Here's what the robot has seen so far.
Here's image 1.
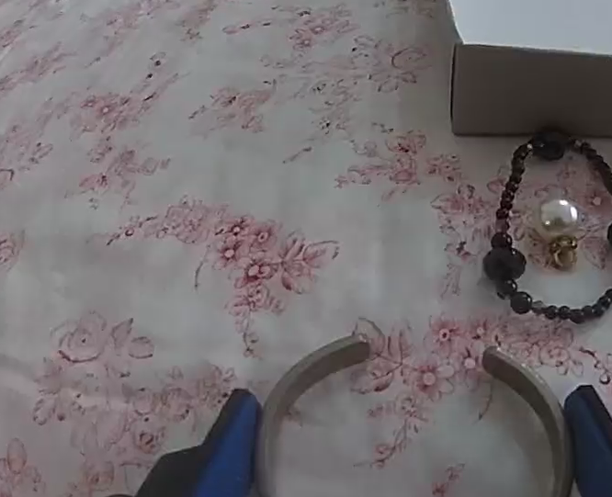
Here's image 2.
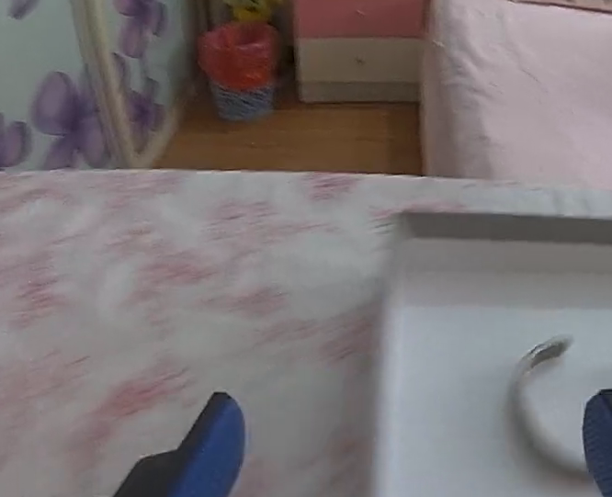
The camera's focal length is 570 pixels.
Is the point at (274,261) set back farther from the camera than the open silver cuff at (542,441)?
Yes
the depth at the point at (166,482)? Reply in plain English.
3.4 inches.
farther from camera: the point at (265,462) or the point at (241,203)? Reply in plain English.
The point at (241,203) is farther.
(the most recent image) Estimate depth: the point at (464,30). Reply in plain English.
Maybe 51.8 inches.
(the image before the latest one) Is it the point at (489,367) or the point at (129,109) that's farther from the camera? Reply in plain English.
Looks like the point at (129,109).
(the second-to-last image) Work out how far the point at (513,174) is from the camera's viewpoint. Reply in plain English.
Maybe 5.9 inches.
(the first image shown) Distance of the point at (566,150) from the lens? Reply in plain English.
Roughly 6.6 inches.
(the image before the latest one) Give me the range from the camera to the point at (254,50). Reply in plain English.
9.1 inches or so.
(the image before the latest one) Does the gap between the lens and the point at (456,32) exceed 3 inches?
Yes
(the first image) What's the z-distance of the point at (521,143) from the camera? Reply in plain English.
6.8 inches from the camera.
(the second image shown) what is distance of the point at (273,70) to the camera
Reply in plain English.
The depth is 73.9 inches.
